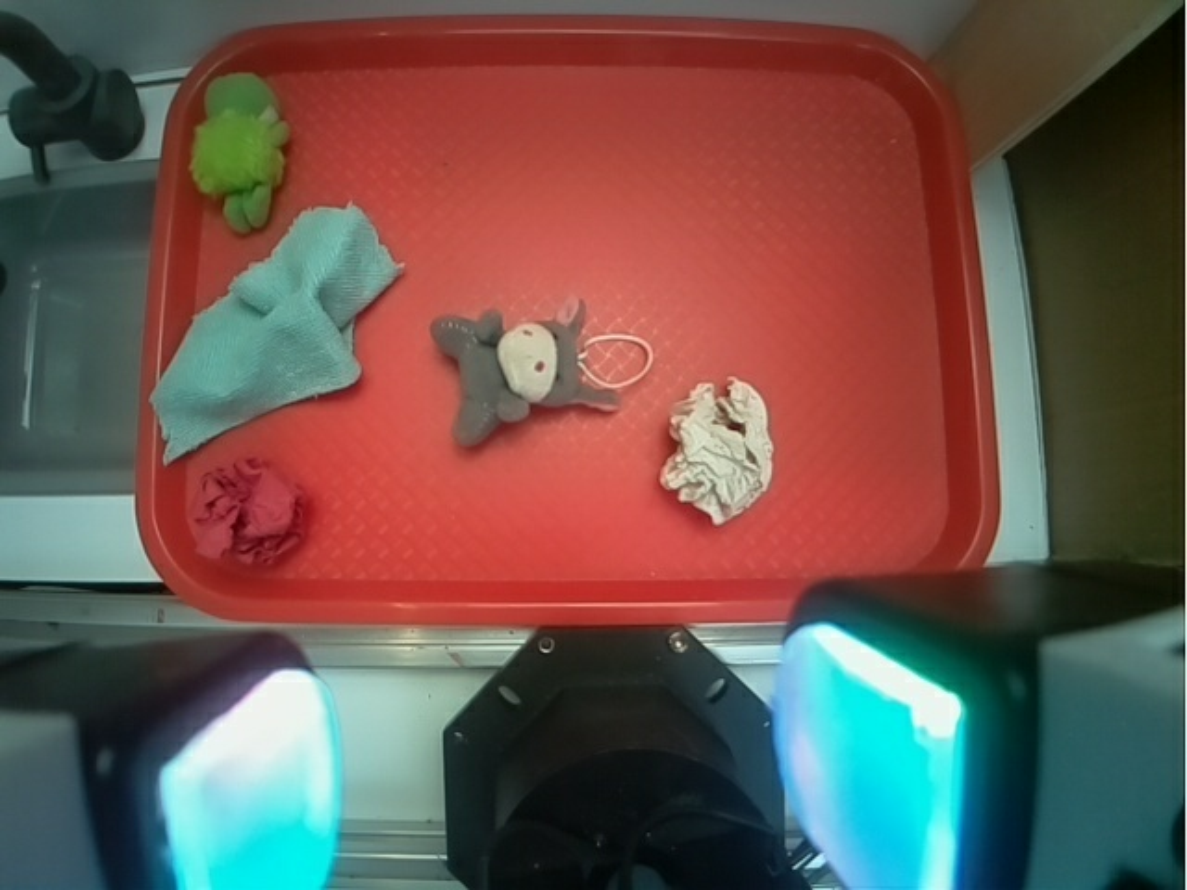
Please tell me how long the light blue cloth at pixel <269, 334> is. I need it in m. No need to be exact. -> roughly 0.14m
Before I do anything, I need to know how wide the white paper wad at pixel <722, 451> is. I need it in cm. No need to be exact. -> roughly 4cm
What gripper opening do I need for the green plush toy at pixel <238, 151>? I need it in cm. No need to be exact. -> roughly 5cm
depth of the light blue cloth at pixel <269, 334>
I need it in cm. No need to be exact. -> roughly 27cm
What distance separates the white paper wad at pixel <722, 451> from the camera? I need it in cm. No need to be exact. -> roughly 28cm
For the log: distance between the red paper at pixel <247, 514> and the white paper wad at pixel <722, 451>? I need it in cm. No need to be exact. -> roughly 21cm
